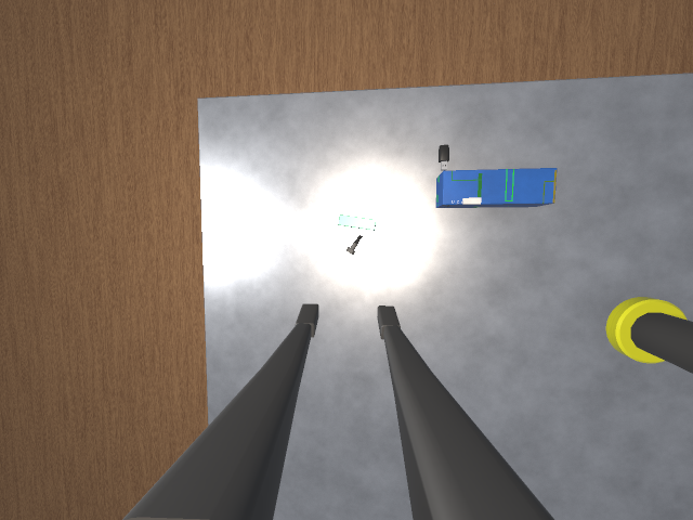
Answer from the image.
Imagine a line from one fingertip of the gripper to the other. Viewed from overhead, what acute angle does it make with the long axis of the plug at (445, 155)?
about 88°
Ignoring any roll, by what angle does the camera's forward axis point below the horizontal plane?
about 82°
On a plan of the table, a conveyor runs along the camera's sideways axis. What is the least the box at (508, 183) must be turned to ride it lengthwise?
about 0°
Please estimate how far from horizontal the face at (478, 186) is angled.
about 0°
